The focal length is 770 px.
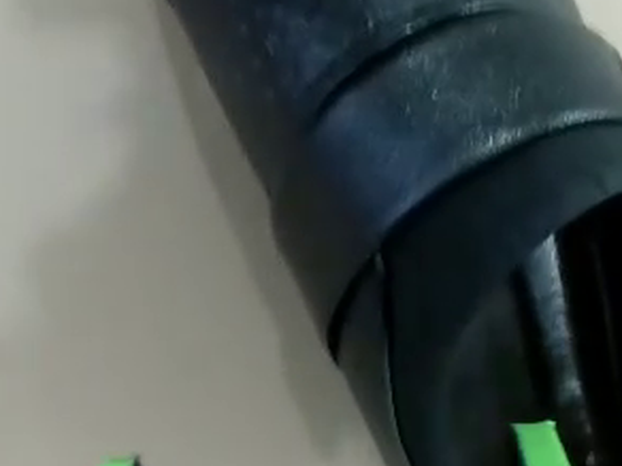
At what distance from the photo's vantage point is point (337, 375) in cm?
21.0

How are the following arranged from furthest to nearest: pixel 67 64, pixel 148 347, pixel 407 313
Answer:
pixel 148 347
pixel 67 64
pixel 407 313

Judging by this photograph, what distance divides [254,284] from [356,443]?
2.27 inches

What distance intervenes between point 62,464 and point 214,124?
10.0cm

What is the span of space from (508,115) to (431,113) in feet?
0.039

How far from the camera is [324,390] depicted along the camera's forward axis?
0.689ft

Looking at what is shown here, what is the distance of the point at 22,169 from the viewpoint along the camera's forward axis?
177mm

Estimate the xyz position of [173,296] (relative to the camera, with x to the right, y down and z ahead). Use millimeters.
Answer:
(-35, 16, 194)

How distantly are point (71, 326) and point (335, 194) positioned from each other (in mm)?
96

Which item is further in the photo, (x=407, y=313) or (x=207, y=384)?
(x=207, y=384)

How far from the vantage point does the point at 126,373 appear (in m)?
0.195

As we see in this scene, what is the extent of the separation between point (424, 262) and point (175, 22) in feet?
0.320

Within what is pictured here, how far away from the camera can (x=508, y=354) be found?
134mm

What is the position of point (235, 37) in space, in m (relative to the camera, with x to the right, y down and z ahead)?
(-0.014, -0.036, 0.139)

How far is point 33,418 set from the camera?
191 millimetres

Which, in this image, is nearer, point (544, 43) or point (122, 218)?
point (544, 43)

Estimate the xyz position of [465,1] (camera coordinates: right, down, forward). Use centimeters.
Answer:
(2.6, -3.9, 12.4)

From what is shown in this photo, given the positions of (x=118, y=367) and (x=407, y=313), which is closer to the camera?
(x=407, y=313)

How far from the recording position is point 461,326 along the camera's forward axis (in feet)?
0.375

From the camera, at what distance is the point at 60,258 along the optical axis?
184mm

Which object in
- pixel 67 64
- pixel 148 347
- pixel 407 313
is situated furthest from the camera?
pixel 148 347

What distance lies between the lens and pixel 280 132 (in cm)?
13.4

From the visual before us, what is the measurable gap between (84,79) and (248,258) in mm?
61
